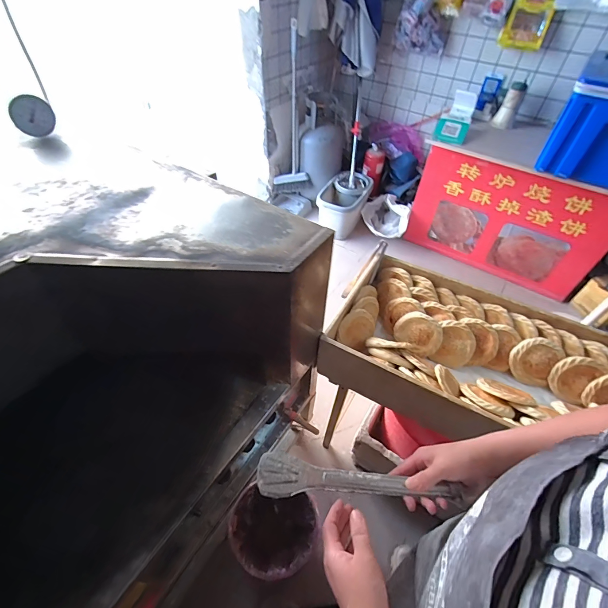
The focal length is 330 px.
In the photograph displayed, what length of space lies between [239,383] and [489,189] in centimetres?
167.9

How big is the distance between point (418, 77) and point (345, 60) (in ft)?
1.546

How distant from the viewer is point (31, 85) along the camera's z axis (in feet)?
3.484

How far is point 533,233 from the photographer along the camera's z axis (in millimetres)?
1778

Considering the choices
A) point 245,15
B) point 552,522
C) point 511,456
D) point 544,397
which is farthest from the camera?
point 245,15

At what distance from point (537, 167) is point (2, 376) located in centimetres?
197.7

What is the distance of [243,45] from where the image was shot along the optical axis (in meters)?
1.726

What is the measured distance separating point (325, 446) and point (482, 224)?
1.472 metres

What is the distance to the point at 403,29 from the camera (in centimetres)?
178.5

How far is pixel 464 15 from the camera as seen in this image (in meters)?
1.702

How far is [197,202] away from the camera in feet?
2.269

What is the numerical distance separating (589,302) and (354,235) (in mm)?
1313

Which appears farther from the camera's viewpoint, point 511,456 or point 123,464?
point 123,464

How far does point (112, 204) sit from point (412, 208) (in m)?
1.746

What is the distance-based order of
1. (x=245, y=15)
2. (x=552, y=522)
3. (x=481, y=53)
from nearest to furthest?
(x=552, y=522) → (x=245, y=15) → (x=481, y=53)

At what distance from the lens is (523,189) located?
1.661 meters

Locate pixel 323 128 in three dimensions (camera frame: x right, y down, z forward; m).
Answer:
(0.121, -1.097, 2.097)

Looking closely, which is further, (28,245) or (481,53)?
(481,53)

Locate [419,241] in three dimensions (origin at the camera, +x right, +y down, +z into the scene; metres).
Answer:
(0.739, -0.397, 2.135)

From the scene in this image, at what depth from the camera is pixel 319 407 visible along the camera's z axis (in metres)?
1.376

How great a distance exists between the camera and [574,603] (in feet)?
0.650

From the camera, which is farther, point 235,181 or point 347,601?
point 235,181

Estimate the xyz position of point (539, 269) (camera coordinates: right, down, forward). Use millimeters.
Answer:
(1312, -193, 1863)
